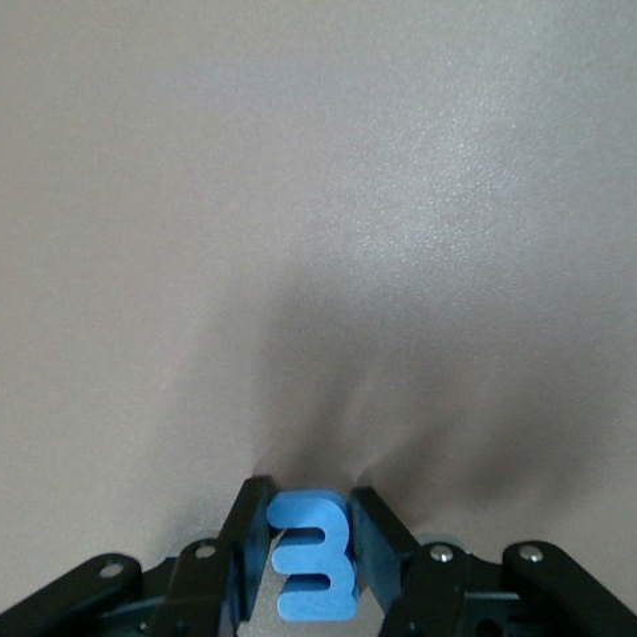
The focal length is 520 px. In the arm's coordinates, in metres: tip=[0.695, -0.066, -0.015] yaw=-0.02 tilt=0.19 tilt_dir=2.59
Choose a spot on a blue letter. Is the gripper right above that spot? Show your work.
Blue letter: pixel (311, 575)
Where the gripper would land: (315, 507)
Error right in the picture ≈ 0.001 m
Error up in the picture ≈ -0.016 m
Picture right, in the arm's axes = (cos(yaw), sin(yaw)) = (cos(-0.02), sin(-0.02)) = (1.000, -0.020)
Picture up, in the arm's axes = (-sin(yaw), cos(yaw)) = (0.020, 1.000)
Move = error right × picture right + error up × picture up = 0.001 × (1.000, -0.020) + (-0.016) × (0.020, 1.000) = (0.001, -0.016) m
Target = tip + move = (0.695, -0.066) + (0.001, -0.016) = (0.696, -0.082) m
Length of the move = √(0.001² + (-0.016)²) = 0.016 m
Lined up (within 0.02 m)? 0.016 < 0.02, so yes
